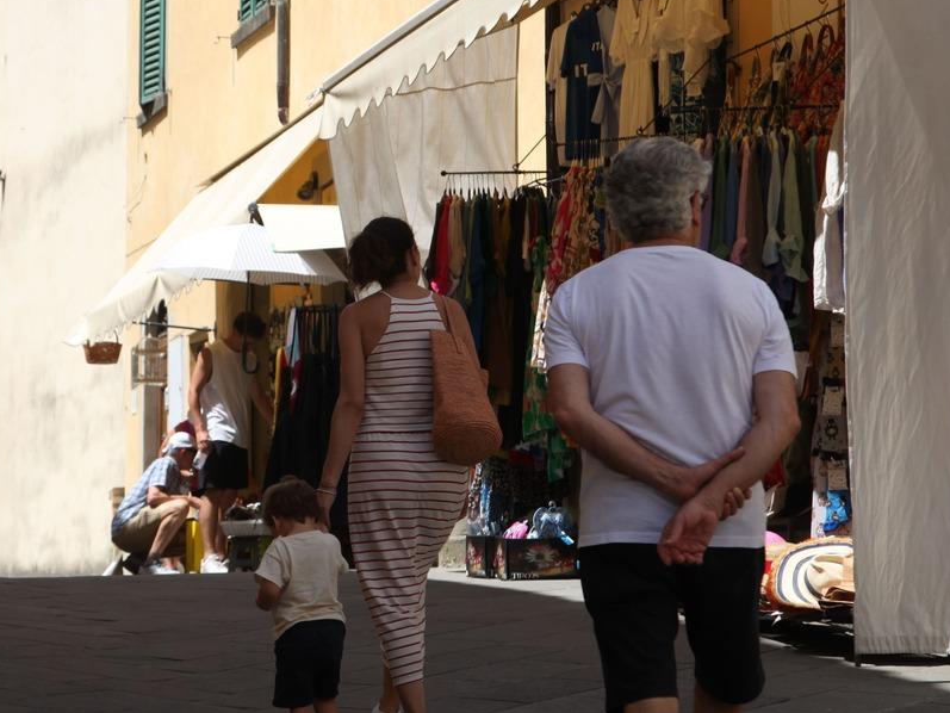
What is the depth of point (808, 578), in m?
8.844
